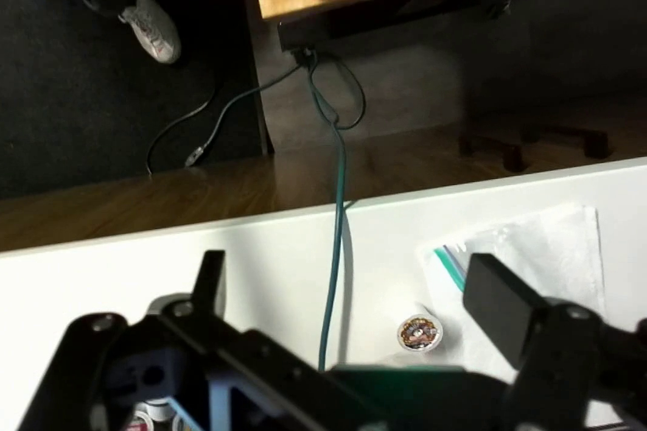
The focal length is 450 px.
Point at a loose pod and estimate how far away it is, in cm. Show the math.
Location: (419, 332)
Edges: (400, 322), (441, 338)
Apparent size = √((441 - 400)² + (338 - 322)²) = 44 px
Physical size ≈ 4.9 cm
Distance from the camera = focal length × physical size / apparent size = 450 × 4.9 / 44 = 50.1 cm
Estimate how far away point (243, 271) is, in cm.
54.9
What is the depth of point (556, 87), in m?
1.262
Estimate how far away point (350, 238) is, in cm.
52.0
